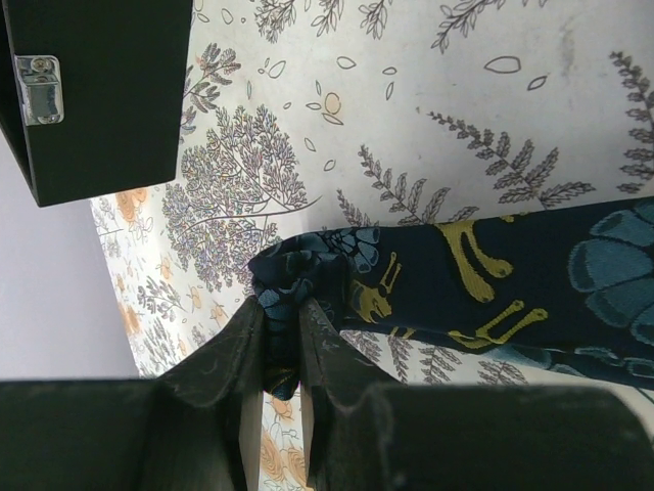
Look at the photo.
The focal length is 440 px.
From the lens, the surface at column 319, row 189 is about 16.7 centimeters away.
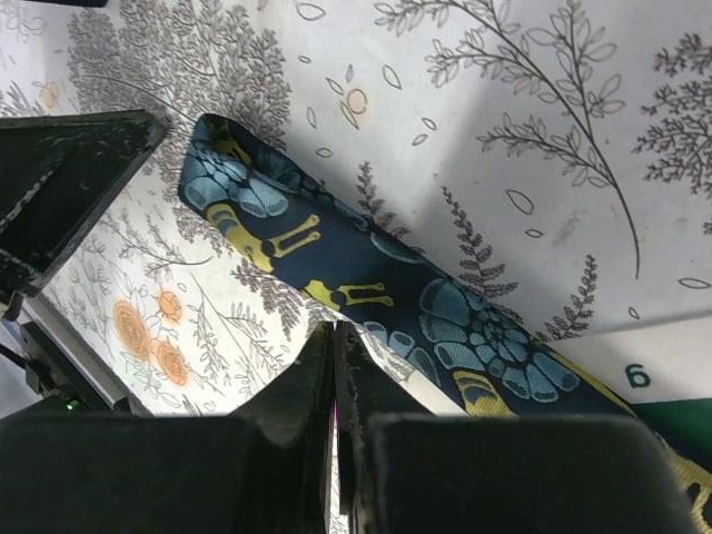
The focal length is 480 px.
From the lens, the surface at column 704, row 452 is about 12.1 centimeters away.
